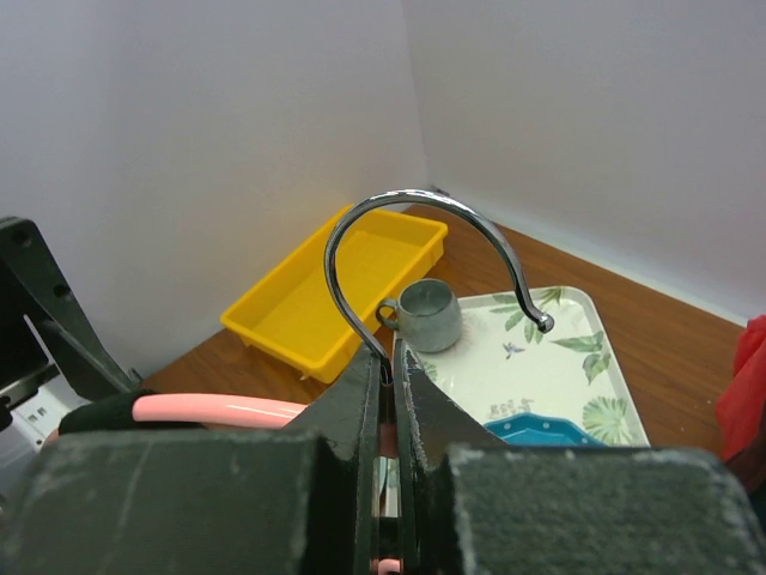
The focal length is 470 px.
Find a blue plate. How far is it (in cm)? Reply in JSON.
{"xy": [524, 424], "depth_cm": 57.7}
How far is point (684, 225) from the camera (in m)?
0.674
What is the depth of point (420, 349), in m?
0.708
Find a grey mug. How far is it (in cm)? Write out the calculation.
Location: (429, 322)
Endpoints: (405, 288), (440, 350)
Size in pixels = √((440 − 405)² + (350 − 288)²) = 71 px
True size ≈ 10.5 cm
Depth = focal length × true size / size in pixels = 470 × 10.5 / 71 = 69.5 cm
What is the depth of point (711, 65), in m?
0.544
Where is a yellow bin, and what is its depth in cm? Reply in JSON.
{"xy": [289, 318], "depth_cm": 85.5}
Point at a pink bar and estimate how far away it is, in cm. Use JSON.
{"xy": [206, 407], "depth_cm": 16.5}
